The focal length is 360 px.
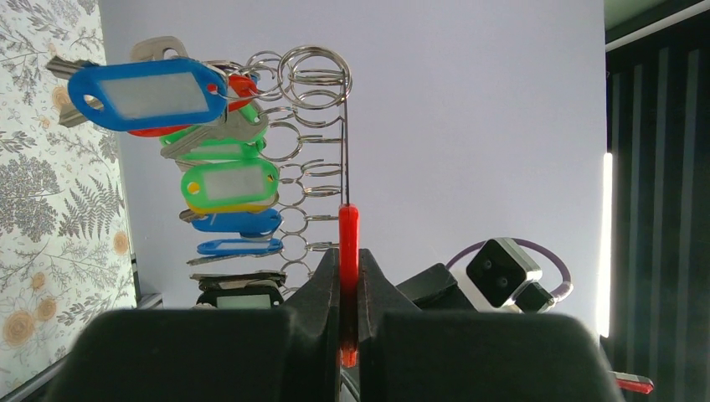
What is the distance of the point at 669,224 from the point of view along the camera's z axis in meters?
1.818

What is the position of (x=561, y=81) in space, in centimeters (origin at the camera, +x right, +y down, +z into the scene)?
(40.8, -24.6, 71.2)

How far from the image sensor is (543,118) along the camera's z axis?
0.720 metres

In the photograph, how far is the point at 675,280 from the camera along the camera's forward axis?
182.0cm

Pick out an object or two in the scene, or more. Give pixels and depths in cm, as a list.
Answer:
- keys [219,180]: 18.7 cm

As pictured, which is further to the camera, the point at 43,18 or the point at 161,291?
the point at 161,291

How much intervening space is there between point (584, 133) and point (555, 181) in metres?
0.112

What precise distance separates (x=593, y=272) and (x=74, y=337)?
0.940 metres

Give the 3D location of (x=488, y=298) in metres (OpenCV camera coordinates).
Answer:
(0.104, 0.074, 0.283)

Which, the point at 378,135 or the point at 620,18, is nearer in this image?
the point at 378,135

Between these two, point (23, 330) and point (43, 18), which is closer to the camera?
point (23, 330)

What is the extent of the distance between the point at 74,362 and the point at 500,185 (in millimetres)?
772

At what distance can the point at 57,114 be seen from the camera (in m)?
0.491

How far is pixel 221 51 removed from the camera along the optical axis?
68.3 centimetres

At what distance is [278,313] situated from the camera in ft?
0.113

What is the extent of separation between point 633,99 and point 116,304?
2.460 meters

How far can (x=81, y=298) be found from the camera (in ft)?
1.677

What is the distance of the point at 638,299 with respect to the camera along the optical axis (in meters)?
2.054
